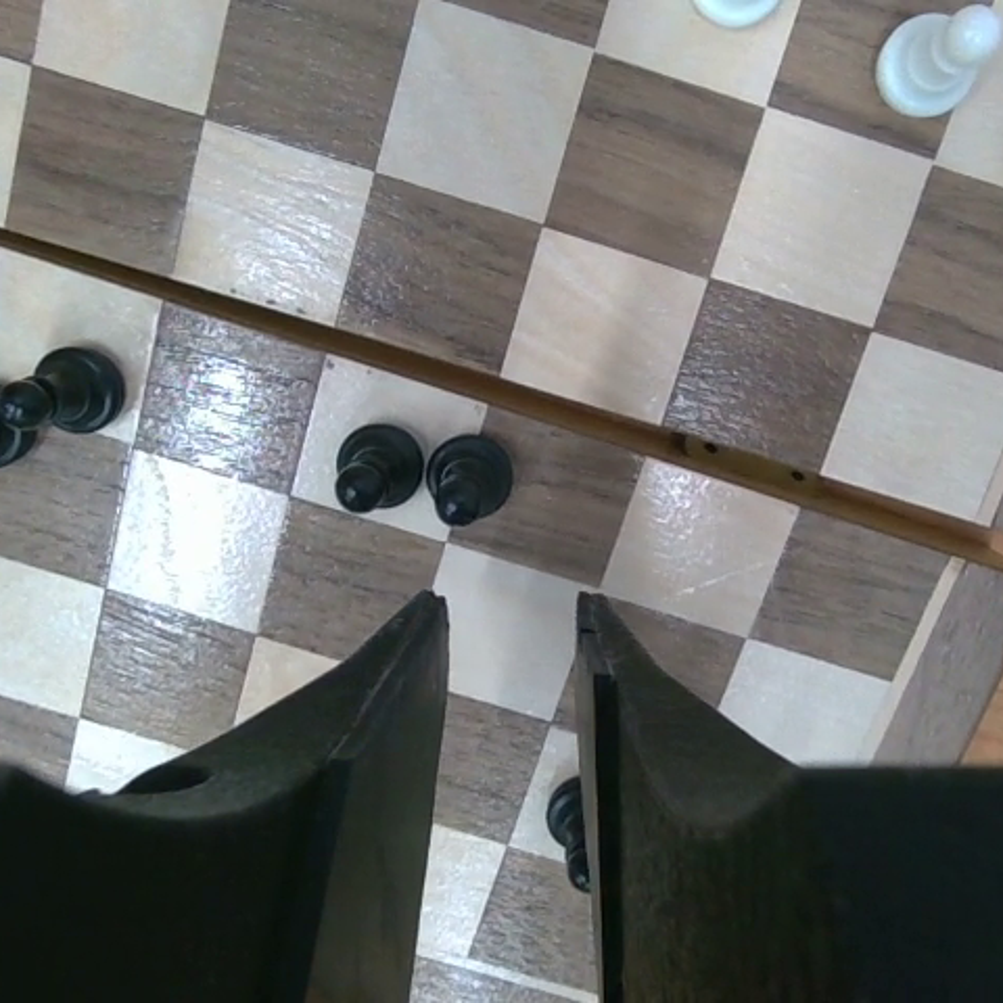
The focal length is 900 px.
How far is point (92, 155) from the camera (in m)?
0.16
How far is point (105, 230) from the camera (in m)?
0.16
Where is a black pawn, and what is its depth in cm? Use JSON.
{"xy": [471, 460], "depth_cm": 16.2}
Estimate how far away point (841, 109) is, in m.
0.15
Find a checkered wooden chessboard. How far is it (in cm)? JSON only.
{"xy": [600, 197], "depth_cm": 15.6}
